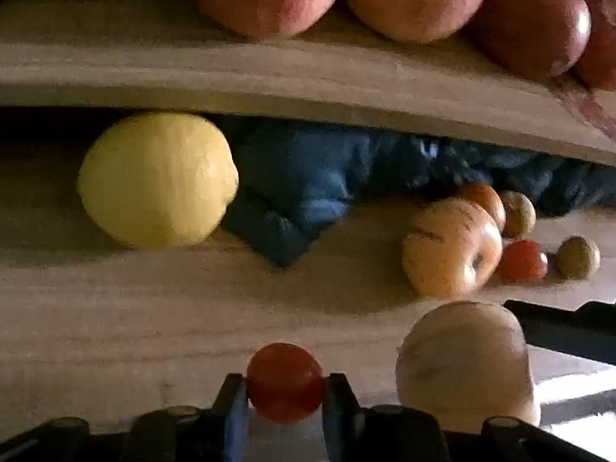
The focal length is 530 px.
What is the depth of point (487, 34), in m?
0.24
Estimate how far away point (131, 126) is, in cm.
19.0
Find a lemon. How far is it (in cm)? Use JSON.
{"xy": [157, 180], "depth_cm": 19.0}
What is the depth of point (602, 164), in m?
0.28
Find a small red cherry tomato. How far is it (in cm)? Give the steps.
Pixel: (285, 378)
Edges: (285, 343), (285, 423)
Size in the image = 423 - 343 = 80 px
Physical size ~ 2.4 cm
Depth = focal length * physical size / size in the image = 530 * 2.4 / 80 = 15.9 cm
